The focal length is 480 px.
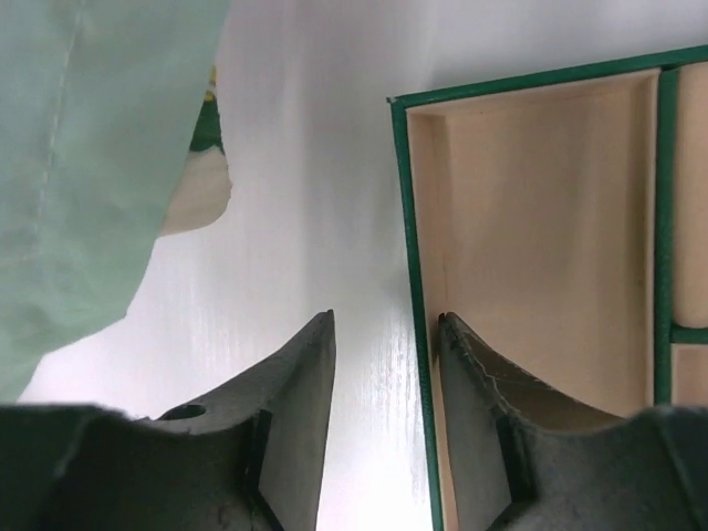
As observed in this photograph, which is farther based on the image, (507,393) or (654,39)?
(654,39)

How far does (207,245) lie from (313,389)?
11.3cm

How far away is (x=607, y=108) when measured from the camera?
0.401 feet

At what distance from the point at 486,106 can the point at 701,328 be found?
0.267 ft

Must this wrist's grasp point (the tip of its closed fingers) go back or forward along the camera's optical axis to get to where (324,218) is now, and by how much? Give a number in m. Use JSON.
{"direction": "forward", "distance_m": 0.022}

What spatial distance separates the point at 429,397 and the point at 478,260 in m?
0.05

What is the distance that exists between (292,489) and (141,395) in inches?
6.94

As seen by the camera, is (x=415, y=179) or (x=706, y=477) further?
(x=415, y=179)

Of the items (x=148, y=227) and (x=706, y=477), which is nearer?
(x=706, y=477)

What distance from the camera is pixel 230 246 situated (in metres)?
0.19

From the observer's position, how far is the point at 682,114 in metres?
0.11

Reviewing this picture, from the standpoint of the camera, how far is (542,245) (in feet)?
0.45

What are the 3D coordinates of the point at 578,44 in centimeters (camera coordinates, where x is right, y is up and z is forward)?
(6.2, 6.1, 12.6)

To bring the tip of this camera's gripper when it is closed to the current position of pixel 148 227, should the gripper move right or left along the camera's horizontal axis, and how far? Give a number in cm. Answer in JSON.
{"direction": "left", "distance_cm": 5.8}

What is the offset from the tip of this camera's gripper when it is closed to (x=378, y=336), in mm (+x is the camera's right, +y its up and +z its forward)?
(-1, -8, 23)

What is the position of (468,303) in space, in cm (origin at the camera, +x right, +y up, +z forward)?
(3.7, -1.2, 15.1)

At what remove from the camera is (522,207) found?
0.14m

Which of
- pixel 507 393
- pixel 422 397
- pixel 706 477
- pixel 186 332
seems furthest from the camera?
pixel 186 332

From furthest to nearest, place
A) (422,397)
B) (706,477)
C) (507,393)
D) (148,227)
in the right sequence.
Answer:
(422,397)
(148,227)
(507,393)
(706,477)

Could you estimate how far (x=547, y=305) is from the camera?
0.14m

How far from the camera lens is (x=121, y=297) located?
12.3 centimetres

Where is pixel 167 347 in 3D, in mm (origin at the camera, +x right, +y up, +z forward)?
(-82, -37, 219)

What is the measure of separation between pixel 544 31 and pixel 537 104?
0.067 ft

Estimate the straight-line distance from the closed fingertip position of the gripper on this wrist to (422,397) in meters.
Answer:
0.03

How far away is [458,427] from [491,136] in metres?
0.08

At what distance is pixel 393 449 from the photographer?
180 mm

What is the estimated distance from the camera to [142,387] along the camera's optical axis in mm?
231
